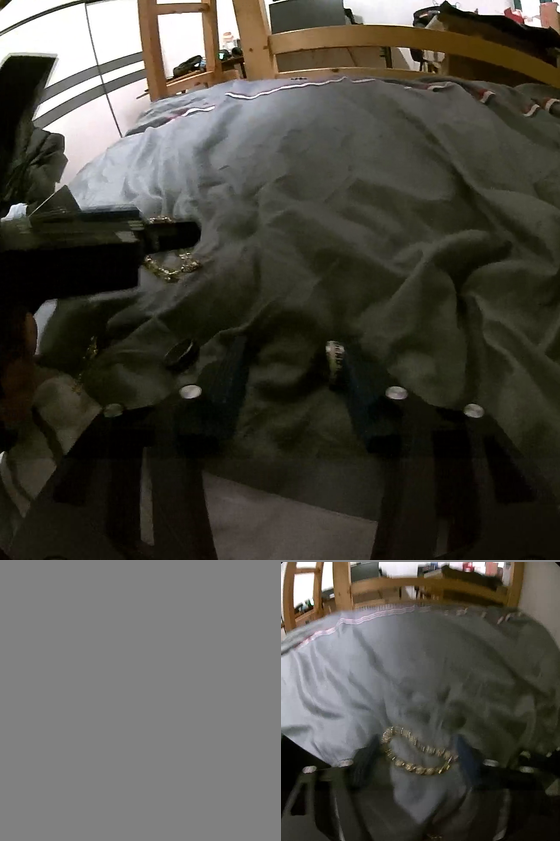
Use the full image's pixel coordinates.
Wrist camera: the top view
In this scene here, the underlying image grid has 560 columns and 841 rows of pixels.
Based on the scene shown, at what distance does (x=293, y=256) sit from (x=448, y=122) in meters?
0.217

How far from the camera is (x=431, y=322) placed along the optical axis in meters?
0.093

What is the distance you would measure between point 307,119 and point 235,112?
0.148 metres

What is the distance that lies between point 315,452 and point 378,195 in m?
0.150

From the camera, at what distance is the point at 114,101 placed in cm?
151.4

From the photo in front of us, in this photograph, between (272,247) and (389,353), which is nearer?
(389,353)

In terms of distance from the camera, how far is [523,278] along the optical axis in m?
0.087

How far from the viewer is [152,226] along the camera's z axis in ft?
0.398

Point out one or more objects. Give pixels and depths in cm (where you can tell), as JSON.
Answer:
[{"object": "bedspread", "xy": [380, 194], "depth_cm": 15.8}, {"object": "white wardrobe", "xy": [92, 64]}, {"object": "silver ring", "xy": [335, 357]}, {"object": "dark ring", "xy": [183, 351]}]

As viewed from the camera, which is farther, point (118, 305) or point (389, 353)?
point (118, 305)

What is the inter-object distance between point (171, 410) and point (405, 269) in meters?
0.114

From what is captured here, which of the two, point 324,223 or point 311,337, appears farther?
point 324,223

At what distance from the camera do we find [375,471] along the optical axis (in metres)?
0.071

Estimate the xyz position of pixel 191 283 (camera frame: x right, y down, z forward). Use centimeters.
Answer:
(-5.0, 0.2, 14.5)

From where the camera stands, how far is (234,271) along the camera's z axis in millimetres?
141

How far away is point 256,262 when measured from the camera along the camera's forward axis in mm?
143

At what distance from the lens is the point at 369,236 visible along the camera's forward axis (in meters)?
0.139

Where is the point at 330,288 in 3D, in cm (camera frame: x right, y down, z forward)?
(2.3, 0.4, 12.1)
